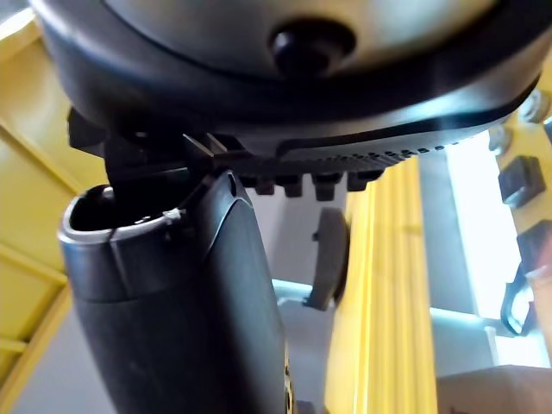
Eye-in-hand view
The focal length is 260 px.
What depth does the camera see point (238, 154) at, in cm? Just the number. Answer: 8.4
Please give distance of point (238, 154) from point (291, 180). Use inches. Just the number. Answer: 1.1
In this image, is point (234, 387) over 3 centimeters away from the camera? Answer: Yep
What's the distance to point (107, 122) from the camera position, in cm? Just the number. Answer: 5.9
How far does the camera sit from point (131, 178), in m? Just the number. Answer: 0.064
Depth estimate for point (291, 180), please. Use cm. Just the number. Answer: 10.6
